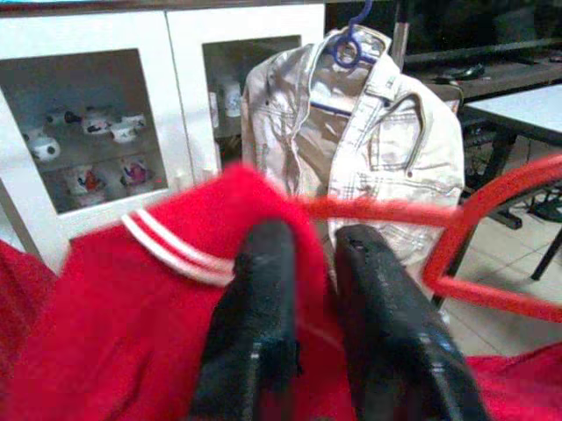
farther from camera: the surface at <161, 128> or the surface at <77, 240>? The surface at <161, 128>
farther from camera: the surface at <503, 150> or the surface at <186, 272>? The surface at <503, 150>
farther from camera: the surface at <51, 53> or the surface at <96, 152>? The surface at <96, 152>
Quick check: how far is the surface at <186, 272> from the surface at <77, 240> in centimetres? 4.0cm
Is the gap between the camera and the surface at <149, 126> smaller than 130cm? Yes
